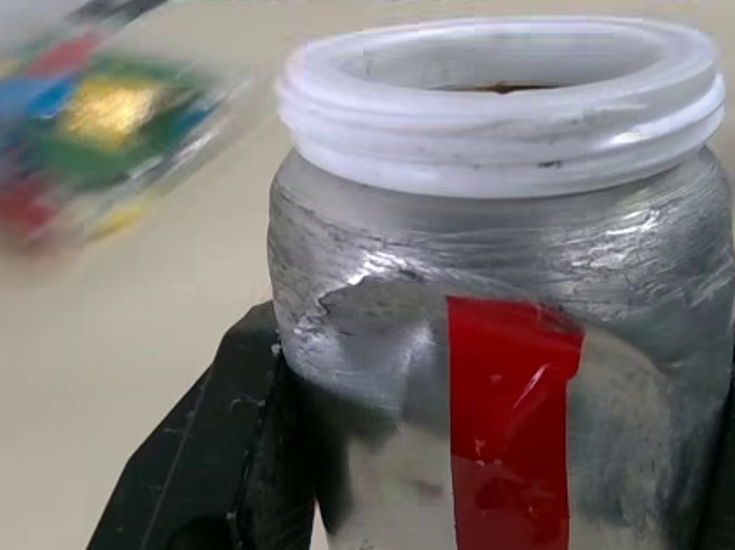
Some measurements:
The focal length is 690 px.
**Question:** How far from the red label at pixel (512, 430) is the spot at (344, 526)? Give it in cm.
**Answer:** About 2.8cm

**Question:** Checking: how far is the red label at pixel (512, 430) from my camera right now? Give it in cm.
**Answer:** About 6.1cm

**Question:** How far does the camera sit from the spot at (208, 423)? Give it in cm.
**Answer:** About 6.8cm

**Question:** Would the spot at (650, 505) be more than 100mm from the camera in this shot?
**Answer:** No

